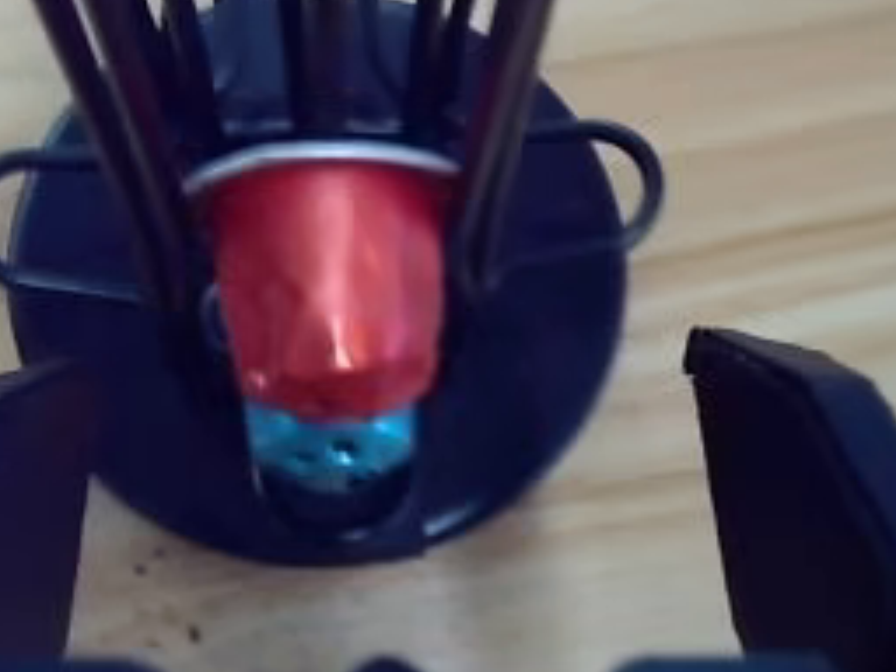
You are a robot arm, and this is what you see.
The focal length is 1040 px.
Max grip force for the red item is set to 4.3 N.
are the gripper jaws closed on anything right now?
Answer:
No, they're open
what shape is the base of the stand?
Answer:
It's a flat round disc with a slot cut into the front.
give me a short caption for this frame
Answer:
Coffee capsules in a dark wire rack
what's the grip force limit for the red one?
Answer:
4.3 N
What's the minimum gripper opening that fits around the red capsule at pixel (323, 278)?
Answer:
About 2.7 cm.
